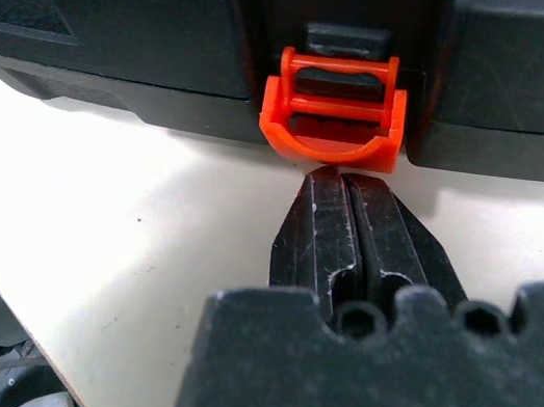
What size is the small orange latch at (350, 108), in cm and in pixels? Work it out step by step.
Physical span: about 2.7 cm
Edges: (265, 97), (405, 116)
Apparent span = sqrt((405 - 265)^2 + (116 - 97)^2) = 141 px
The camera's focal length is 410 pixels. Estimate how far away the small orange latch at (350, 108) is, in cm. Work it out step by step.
Distance from the camera = focal length * physical span / apparent span = 410 * 2.7 / 141 = 7.9 cm
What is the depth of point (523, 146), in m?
0.08
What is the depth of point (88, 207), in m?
0.12
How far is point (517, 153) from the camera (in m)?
0.08
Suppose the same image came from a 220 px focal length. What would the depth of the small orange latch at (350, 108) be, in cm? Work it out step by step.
Distance from the camera = focal length * physical span / apparent span = 220 * 2.7 / 141 = 4.2 cm
